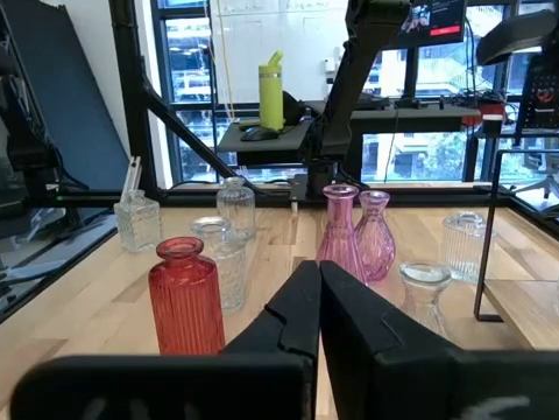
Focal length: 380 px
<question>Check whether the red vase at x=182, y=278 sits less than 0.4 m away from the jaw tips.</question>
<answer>yes</answer>
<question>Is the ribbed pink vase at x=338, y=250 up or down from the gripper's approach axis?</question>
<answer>down</answer>
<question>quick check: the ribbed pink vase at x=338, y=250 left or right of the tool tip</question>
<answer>right</answer>
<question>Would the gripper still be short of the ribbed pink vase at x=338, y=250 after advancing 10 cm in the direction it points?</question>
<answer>yes</answer>
